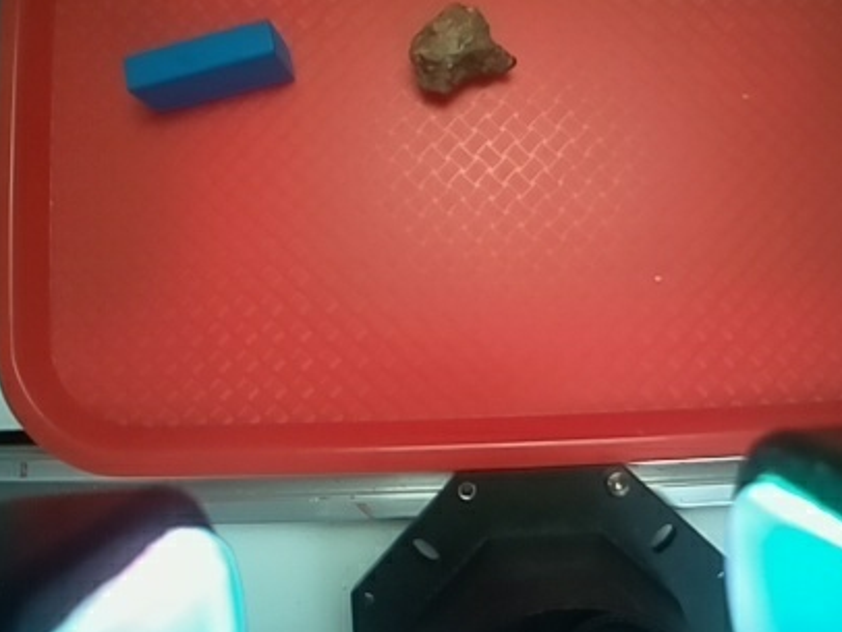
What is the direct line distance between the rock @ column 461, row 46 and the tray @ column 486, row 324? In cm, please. 11.1 cm
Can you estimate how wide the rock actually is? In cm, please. 3.7 cm
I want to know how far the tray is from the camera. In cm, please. 27.9 cm
